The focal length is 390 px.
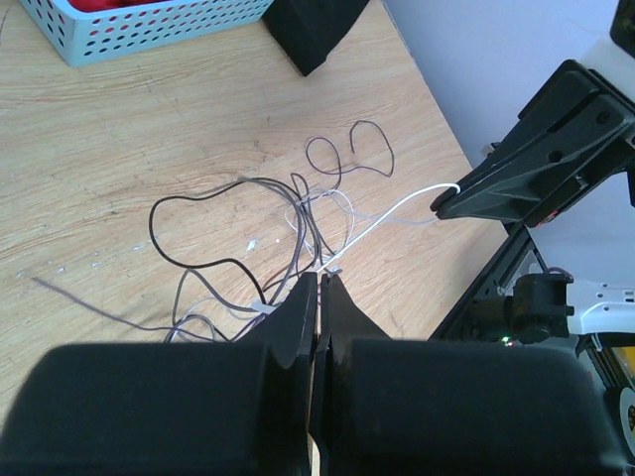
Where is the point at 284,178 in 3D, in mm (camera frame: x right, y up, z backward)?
(-42, 76, -491)

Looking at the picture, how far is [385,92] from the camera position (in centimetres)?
67.5

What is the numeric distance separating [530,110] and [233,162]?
308 mm

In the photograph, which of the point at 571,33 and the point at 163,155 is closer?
the point at 163,155

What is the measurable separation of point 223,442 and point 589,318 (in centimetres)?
58.7

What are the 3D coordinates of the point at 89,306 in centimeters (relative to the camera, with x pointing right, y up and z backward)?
(-19.4, -5.8, -32.8)

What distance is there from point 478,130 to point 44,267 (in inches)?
30.93

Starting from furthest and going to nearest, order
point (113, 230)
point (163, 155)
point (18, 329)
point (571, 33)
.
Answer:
point (571, 33) > point (163, 155) > point (113, 230) > point (18, 329)

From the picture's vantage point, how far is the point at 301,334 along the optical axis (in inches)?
3.36

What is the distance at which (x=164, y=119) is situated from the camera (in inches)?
16.37

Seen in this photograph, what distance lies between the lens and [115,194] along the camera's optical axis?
0.365 meters

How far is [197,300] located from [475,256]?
0.517 meters

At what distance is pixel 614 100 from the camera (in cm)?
23.7

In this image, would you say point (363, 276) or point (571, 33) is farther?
point (571, 33)

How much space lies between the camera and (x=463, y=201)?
271 millimetres

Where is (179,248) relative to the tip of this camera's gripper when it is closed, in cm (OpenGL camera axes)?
(-13.2, 0.9, -23.8)

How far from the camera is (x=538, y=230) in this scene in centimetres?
83.8

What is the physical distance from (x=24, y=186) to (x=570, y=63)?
428mm

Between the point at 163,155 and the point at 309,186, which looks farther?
the point at 309,186

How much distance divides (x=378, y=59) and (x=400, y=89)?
0.067m

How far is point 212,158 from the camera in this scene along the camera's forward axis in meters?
0.438

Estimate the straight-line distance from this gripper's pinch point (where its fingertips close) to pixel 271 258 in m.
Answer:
0.302

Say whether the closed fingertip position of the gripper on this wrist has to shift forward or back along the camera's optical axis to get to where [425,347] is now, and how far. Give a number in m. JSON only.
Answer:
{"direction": "back", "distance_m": 0.115}

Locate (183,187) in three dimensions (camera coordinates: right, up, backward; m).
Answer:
(-0.142, 0.054, -0.408)

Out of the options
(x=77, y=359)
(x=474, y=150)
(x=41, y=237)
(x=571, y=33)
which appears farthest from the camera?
(x=474, y=150)

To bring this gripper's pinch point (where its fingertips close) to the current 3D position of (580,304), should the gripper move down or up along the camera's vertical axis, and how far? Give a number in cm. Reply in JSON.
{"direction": "down", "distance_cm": 6.7}

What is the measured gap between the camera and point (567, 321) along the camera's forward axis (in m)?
0.504
